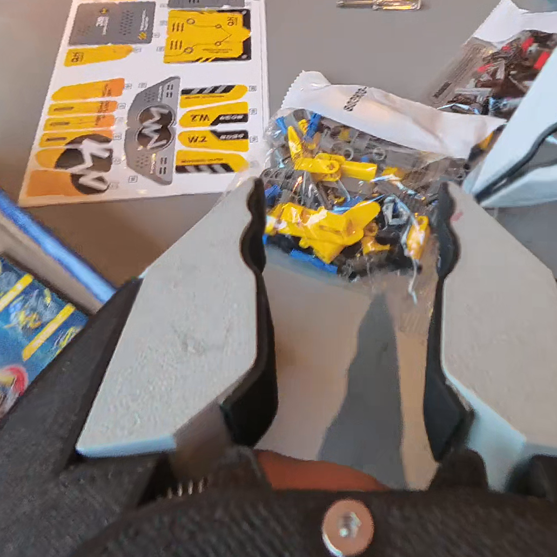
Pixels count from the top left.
Prompt: Pixel (2, 92): less than 400mm from camera? Return JSON.
Response: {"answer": true}

Prompt: Tell me how far into the scene pixel (118, 381) sits, measured from the camera. Use mm. Return JSON.
Response: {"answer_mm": 79}

Prompt: how far away is pixel (209, 114) from the camera in this shot
Use mm. Return JSON.
Response: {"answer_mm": 258}

Prompt: Need depth of pixel (327, 127) from the camera. Use mm. Return JSON.
Response: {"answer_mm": 220}

Prompt: Pixel (209, 114) and pixel (247, 392): distance? Use mm. Return JSON.
Response: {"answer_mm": 220}

